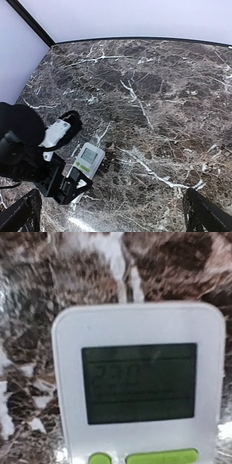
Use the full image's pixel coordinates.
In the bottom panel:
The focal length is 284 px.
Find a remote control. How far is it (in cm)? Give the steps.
Position in the image: (140, 434)
Edge pixels: (64, 434), (216, 434)
Size in pixels = 216 - 64 = 152 px
Real size ≈ 5.4 cm
Distance = focal length · real size / size in pixels = 284 · 5.4 / 152 = 10.1 cm
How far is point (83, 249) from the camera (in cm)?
9.1
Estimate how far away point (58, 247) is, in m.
0.089
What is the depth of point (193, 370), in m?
0.092
